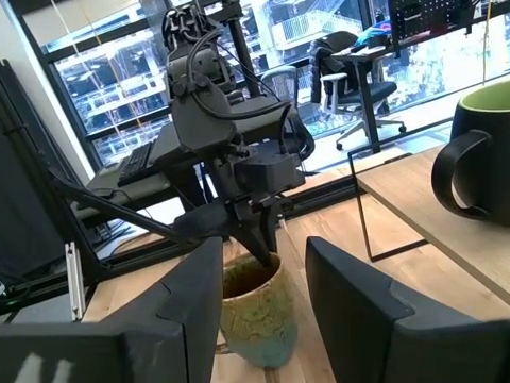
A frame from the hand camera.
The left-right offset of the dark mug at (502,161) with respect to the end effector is 19 centimetres to the right.
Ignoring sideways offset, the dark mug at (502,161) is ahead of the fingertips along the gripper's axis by 15 centimetres.
